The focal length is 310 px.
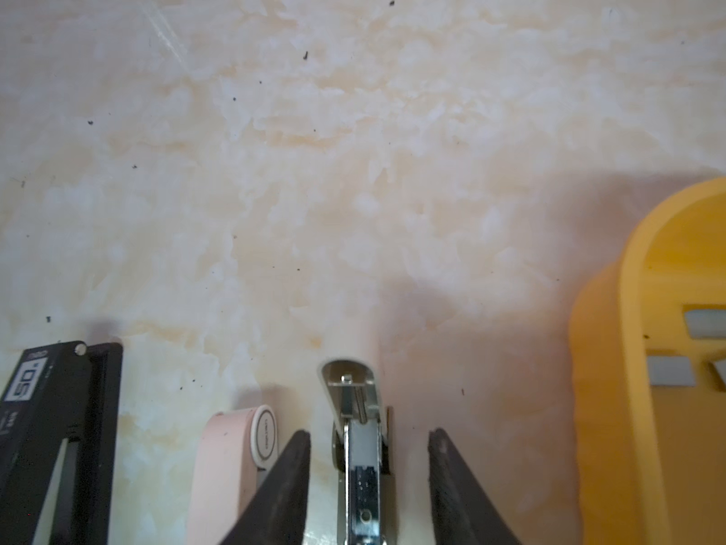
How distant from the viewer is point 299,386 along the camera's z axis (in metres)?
0.168

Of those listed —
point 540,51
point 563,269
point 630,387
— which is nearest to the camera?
point 630,387

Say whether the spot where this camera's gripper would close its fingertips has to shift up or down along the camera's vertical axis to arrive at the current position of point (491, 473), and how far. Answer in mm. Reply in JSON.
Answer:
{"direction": "down", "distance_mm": 39}

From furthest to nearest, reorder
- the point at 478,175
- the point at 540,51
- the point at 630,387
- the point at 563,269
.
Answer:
the point at 540,51, the point at 478,175, the point at 563,269, the point at 630,387

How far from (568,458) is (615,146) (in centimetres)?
17.0

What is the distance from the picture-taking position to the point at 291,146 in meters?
0.219

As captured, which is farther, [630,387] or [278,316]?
[278,316]

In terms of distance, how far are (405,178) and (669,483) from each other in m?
0.191

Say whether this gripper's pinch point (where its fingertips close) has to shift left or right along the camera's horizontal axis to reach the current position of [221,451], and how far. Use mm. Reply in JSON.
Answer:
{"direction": "left", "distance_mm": 62}

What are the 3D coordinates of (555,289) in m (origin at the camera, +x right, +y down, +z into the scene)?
(0.105, 0.009, 0.164)

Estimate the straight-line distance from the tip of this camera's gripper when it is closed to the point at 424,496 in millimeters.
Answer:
77

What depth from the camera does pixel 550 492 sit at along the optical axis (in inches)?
5.45

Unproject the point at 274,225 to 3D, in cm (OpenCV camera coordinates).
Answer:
(-5.8, -2.9, 20.1)

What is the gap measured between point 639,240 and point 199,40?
339 mm

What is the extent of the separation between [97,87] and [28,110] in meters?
0.065

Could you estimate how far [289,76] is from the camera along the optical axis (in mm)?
240

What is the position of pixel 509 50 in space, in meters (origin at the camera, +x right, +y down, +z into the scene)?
(0.105, -0.149, 0.217)

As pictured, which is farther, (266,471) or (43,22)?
(43,22)

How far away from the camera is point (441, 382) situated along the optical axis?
159 millimetres

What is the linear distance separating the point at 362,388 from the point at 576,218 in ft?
0.509

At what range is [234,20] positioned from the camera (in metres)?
0.269

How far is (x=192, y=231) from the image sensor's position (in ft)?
0.684

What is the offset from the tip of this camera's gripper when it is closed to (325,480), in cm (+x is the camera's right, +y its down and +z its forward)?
(-1.9, 4.7, 5.9)

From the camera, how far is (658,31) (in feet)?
0.673

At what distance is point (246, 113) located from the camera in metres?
0.234

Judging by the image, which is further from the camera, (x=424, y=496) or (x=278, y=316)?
(x=278, y=316)

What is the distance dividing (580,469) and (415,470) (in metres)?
0.072
